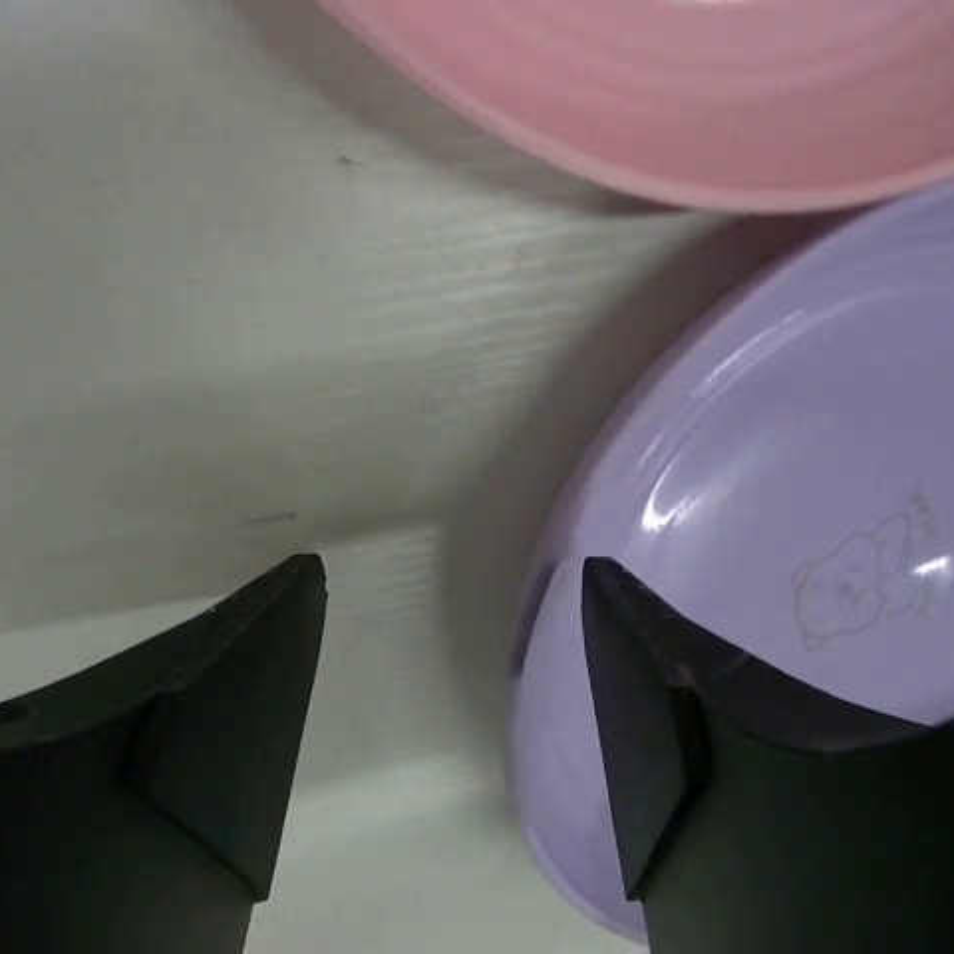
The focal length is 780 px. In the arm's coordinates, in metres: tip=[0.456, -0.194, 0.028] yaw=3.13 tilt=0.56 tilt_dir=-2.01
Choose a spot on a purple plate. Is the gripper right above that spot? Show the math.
Purple plate: pixel (867, 476)
Going straight down, the gripper lands at: (451, 546)
Offset right in the image ≈ 0.095 m
Offset up in the image ≈ 0.008 m
Image right, in the arm's axes = (cos(yaw), sin(yaw)) = (cos(3.13), sin(3.13)) = (-1.000, 0.012)
Image up, in the arm's axes = (-sin(yaw), cos(yaw)) = (-0.012, -1.000)
Move = offset right * image right + offset up * image up = 0.095 * (-1.000, 0.012) + 0.008 * (-0.012, -1.000) = (-0.095, -0.007) m
Target = tip + move = (0.456, -0.194) + (-0.095, -0.007) = (0.361, -0.201) m
Length of the move = sqrt((-0.095)^2 + (-0.007)^2) = 0.095 m
Lined up (within 0.02 m)? 0.095 >= 0.02, so no
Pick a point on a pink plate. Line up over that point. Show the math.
Pink plate: pixel (730, 104)
Going straight down, the gripper lands at: (451, 546)
Offset right in the image ≈ 0.043 m
Offset up in the image ≈ 0.082 m
Image right, in the arm's axes = (cos(yaw), sin(yaw)) = (cos(3.13), sin(3.13)) = (-1.000, 0.012)
Image up, in the arm's axes = (-sin(yaw), cos(yaw)) = (-0.012, -1.000)
Move = offset right * image right + offset up * image up = 0.043 * (-1.000, 0.012) + 0.082 * (-0.012, -1.000) = (-0.044, -0.081) m
Target = tip + move = (0.456, -0.194) + (-0.044, -0.081) = (0.412, -0.275) m
Length of the move = sqrt((-0.044)^2 + (-0.081)^2) = 0.092 m
Lined up already (within 0.02 m)? 0.092 >= 0.02, so no
